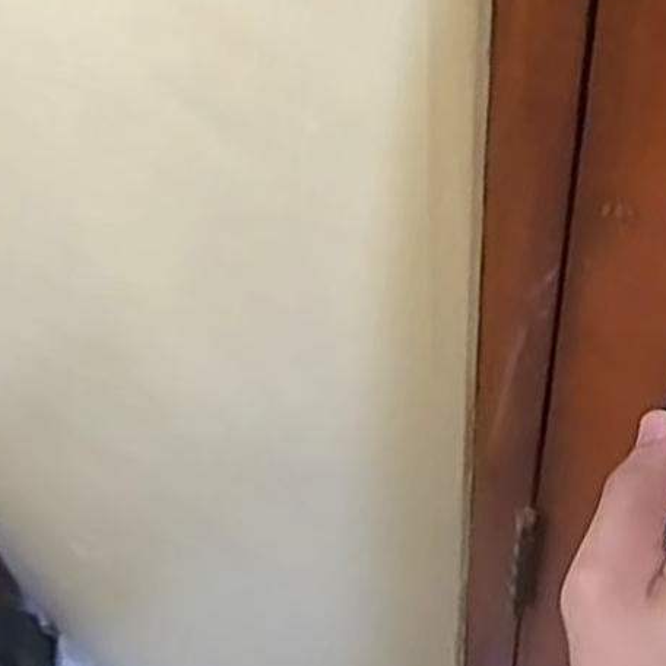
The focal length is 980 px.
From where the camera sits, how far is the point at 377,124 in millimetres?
359

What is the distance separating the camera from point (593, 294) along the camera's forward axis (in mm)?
354

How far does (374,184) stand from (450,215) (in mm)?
37

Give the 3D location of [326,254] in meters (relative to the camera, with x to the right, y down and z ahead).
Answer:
(-0.002, -0.036, 0.438)

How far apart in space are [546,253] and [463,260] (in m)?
0.039

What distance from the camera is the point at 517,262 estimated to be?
362mm

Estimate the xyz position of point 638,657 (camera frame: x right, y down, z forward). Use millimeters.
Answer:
(81, 84, 260)

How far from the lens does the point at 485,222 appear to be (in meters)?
0.356

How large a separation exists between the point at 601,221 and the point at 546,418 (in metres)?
0.119

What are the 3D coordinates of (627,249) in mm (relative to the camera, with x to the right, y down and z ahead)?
(102, -29, 326)

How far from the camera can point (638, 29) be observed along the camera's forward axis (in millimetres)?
267

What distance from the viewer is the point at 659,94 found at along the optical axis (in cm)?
27.7

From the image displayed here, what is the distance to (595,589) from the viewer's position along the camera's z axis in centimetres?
27.6

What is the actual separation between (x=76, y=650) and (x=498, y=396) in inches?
45.16

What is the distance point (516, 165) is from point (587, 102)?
0.041 m

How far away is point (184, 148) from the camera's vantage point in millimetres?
464

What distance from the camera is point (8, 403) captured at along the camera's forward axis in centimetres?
99.2
